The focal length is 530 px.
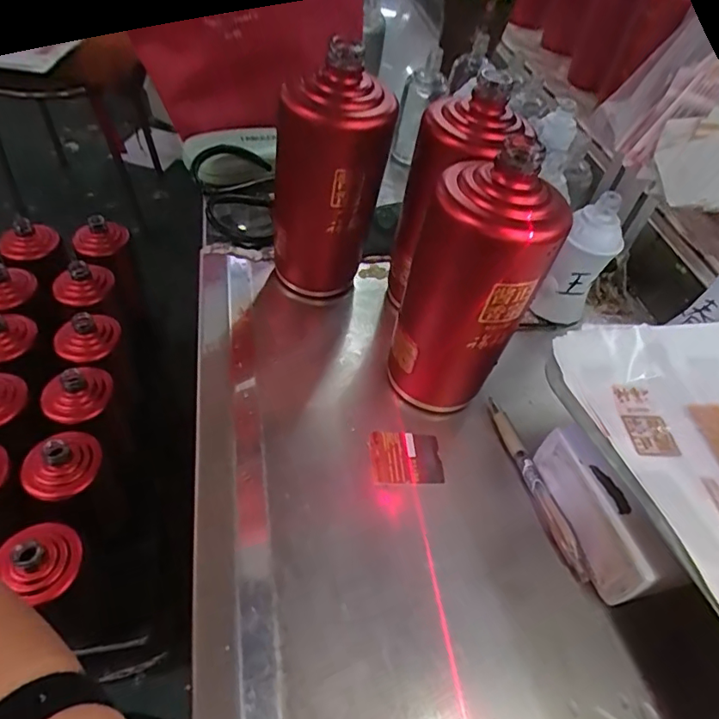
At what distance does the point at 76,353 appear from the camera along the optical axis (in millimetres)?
650

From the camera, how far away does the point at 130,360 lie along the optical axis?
66.2 cm

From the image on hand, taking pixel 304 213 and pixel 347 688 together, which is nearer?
pixel 347 688

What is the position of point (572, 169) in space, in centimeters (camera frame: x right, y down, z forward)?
(20.6, -18.3, 51.0)

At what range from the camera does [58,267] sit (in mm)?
710

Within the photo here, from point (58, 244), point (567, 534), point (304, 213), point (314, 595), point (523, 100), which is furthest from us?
point (58, 244)

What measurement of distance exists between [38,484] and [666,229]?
2.308 ft

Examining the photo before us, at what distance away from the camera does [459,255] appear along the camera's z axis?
12.65 inches

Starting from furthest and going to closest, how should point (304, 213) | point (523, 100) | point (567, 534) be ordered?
point (523, 100) > point (304, 213) > point (567, 534)

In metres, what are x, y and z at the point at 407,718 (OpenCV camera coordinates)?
(0.024, 0.183, 0.269)

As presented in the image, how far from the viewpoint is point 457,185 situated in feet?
1.014

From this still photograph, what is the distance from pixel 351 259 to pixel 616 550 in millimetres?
288

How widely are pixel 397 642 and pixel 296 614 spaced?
5.9cm

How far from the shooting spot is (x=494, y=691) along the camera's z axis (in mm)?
282

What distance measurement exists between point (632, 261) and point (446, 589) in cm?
42.9

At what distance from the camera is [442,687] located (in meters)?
0.278

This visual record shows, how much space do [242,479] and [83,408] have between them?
0.214m

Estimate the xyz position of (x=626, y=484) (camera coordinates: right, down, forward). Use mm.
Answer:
(164, 77, 324)

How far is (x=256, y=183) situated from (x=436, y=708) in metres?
0.454

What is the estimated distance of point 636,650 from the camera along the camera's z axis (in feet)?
1.006

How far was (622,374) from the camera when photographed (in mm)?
378

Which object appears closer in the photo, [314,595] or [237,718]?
[237,718]

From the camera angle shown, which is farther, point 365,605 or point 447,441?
point 447,441
